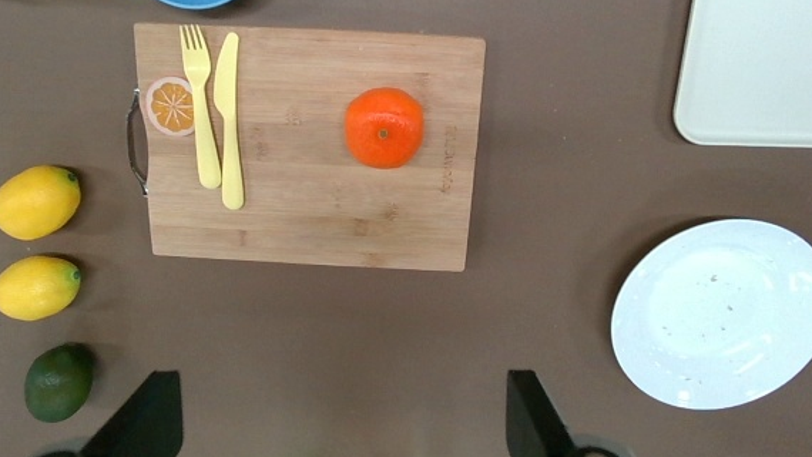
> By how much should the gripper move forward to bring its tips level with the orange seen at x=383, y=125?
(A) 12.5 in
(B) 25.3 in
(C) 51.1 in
(A)
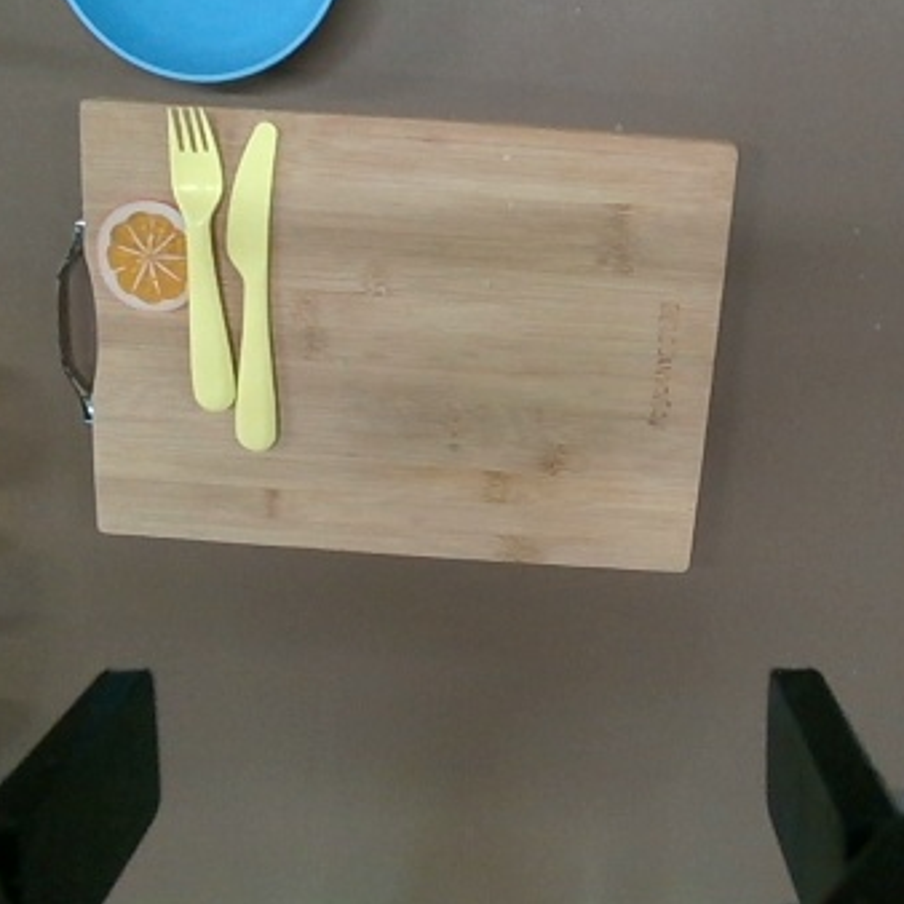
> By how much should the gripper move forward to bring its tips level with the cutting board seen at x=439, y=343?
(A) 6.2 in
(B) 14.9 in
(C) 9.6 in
(B)
